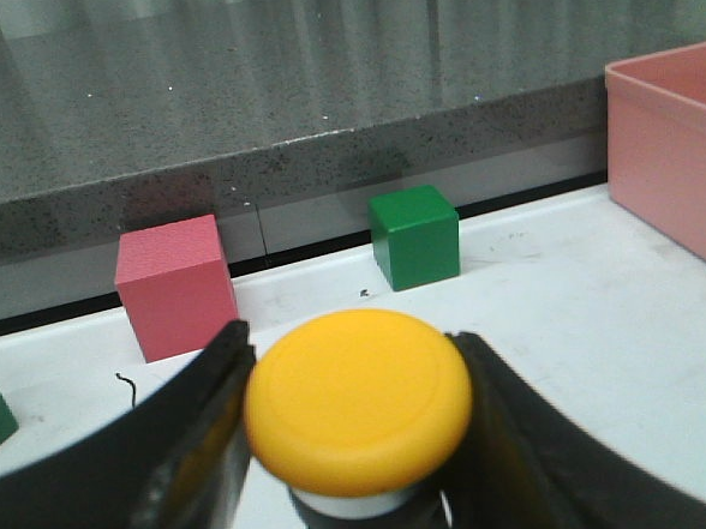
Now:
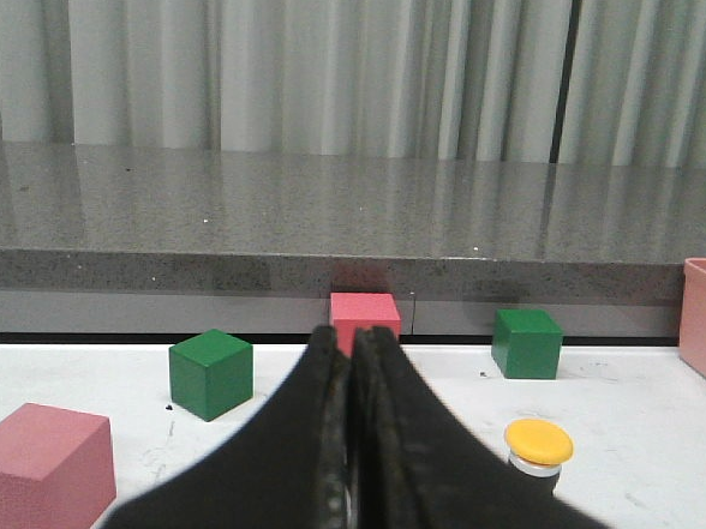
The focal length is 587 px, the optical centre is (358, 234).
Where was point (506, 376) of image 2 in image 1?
[394, 288]
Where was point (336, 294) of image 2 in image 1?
[127, 236]
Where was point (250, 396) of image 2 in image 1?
[14, 428]
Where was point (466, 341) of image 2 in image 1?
[341, 245]
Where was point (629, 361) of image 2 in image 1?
[550, 221]
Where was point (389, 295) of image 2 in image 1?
[210, 217]
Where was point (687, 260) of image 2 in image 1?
[607, 68]
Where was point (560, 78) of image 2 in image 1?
out of view
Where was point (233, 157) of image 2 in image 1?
[14, 47]
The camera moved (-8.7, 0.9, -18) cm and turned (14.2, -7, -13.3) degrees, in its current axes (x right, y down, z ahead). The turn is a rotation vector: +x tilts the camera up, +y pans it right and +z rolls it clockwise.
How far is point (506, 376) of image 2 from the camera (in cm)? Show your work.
Match in image 1: (394, 288)
Lens distortion: small
With the camera's turn undone = (394, 288) rotated by (-14.2, 7, 13.3) degrees = (439, 458)
Disparity in y = 458 − 376 = 82 px
Pixels from centre = 458 − 234 = 224 px
Depth = (focal length × move down − pixels from centre × move ahead) ÷ disparity = (587 × 0.9 − 224 × (-18)) ÷ 82 = (528.3 − (-4032)) ÷ 82 = 4560.3 ÷ 82 = 55.6 cm
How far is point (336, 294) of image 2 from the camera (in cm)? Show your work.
Match in image 1: (127, 236)
Lens distortion: small
With the camera's turn undone = (127, 236) rotated by (-14.2, 7, 13.3) degrees = (191, 335)
Disparity in x = 191 − 336 = -145 px
Pixels from centre = 191 − 358 = -167 px
Depth = (focal length × move right − pixels from centre × move ahead) ÷ disparity = (587 × (-8.7) − (-167) × (-18)) ÷ (-145) = (-5106.9 − 3006) ÷ (-145) = -8112.9 ÷ (-145) = 56.0 cm
